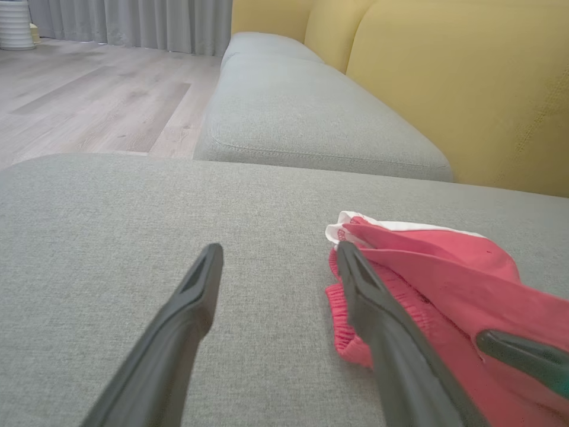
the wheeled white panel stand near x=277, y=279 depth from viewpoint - Wheeled white panel stand not visible.
